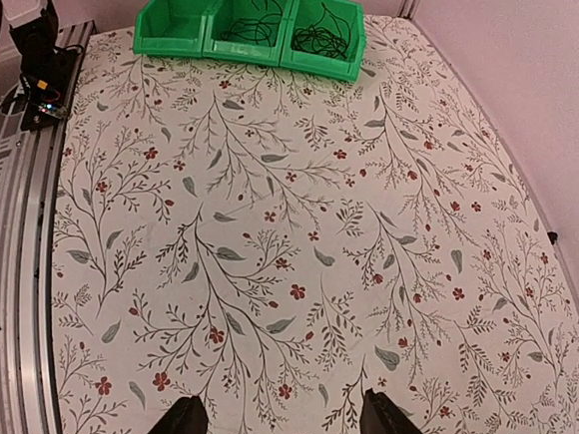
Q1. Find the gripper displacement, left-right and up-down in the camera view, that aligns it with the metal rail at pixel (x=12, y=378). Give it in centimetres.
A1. left 29.4cm, then down 17.2cm

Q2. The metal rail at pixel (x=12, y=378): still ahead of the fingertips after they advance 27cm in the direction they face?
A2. no

